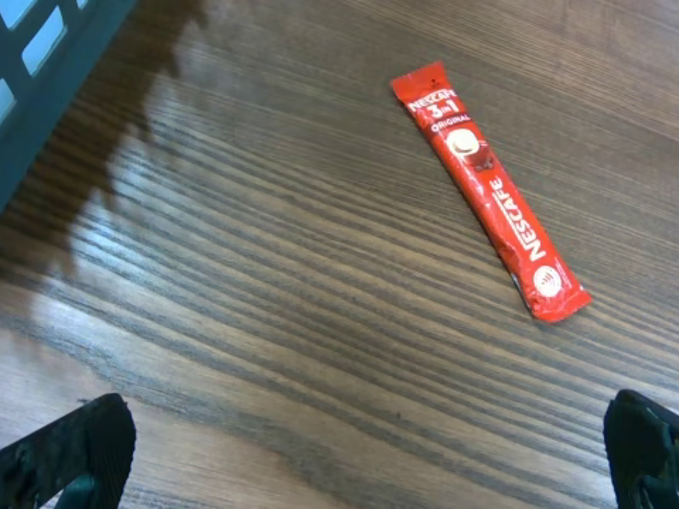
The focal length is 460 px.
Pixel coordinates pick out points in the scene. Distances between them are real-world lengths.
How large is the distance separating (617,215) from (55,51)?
28.7 cm

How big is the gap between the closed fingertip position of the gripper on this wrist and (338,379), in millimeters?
110

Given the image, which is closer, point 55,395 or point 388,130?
point 55,395

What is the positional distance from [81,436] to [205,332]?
0.400ft

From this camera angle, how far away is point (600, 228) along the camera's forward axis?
25.2 cm

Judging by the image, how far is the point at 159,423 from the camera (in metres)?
0.186

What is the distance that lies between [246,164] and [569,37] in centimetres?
24.1

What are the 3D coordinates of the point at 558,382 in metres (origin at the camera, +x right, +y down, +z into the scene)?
(0.107, 0.063, 0.217)

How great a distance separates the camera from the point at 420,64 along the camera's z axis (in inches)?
10.72

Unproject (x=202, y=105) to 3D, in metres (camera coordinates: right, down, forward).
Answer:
(-0.069, -0.076, 0.239)

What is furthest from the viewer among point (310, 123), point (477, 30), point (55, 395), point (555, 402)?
point (477, 30)

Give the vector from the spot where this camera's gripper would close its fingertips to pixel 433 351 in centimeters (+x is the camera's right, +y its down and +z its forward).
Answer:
(3.9, 1.2, 11.8)

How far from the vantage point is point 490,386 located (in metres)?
0.211

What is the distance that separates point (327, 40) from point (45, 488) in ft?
0.836

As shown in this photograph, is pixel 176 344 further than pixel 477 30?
No

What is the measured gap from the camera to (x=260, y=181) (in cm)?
22.9

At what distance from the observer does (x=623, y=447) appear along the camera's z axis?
84 mm

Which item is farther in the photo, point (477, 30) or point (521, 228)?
point (477, 30)

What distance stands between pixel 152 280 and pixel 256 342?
0.053 m

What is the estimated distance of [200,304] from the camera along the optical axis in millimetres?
205

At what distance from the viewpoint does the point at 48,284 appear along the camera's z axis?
198 mm

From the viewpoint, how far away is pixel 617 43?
1.017 feet

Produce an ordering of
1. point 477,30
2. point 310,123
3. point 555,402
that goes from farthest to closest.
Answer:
point 477,30, point 310,123, point 555,402

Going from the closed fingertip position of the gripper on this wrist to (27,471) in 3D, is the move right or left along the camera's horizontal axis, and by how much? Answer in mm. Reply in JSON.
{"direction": "left", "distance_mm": 51}

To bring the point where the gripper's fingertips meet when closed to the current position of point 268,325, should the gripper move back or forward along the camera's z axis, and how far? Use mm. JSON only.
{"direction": "forward", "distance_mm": 111}

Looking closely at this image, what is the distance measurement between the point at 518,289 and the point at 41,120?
229 millimetres

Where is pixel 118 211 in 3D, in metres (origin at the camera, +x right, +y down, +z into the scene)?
(-0.099, -0.019, 0.213)
